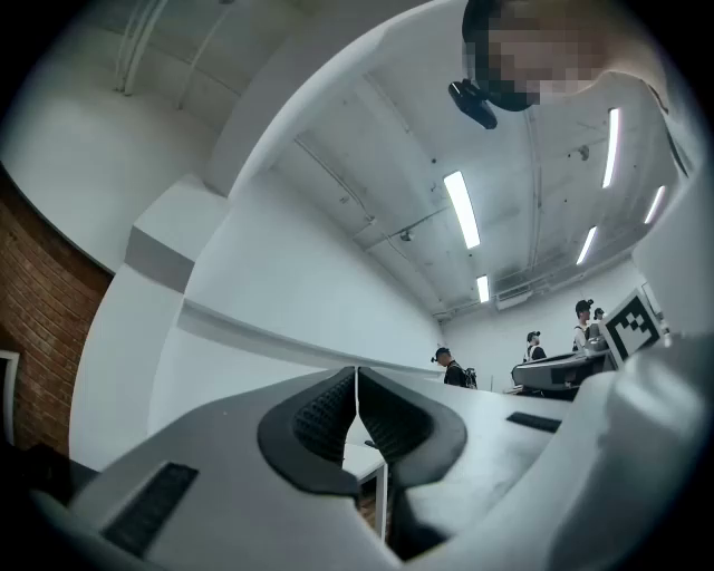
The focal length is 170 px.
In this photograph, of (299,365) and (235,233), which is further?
(299,365)

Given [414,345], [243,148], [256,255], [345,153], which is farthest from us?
[414,345]

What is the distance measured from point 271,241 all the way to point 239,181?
530 mm

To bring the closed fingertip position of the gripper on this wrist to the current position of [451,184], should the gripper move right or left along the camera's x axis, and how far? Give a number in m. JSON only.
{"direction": "right", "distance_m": 0.980}

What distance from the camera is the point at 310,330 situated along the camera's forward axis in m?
1.312

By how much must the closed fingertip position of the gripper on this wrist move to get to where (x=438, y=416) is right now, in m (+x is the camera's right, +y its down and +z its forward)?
(0.025, -0.001, -0.057)

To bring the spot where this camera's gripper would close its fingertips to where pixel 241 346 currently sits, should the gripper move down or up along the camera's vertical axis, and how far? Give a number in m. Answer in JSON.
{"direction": "down", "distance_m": 0.367}

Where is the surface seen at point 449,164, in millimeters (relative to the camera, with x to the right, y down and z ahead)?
(1218, -1547, 1732)

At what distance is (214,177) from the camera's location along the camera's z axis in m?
0.769

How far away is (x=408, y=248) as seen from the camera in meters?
2.826

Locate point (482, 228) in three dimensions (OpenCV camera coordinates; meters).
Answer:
(2.239, -0.988, 2.454)

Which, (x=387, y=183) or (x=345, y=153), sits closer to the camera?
(x=345, y=153)

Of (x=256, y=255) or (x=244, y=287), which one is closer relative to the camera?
(x=244, y=287)

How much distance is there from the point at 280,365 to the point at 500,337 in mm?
5370

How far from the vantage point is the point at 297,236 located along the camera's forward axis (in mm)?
1554

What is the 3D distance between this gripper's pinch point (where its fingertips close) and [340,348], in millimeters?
1482

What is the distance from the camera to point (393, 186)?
1944mm

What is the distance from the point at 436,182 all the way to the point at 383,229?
36.97 inches

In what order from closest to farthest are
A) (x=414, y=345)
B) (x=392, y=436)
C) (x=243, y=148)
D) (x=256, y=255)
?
(x=392, y=436), (x=243, y=148), (x=256, y=255), (x=414, y=345)

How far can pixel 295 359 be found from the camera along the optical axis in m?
1.260

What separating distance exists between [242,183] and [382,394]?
60.36 inches

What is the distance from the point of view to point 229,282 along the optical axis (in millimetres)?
932

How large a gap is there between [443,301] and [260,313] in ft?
14.585

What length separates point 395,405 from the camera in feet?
0.237

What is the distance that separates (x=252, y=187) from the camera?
129.7 cm

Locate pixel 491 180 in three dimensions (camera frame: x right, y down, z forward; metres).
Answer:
(1.945, -1.485, 1.771)

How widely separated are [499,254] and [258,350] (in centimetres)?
431.0
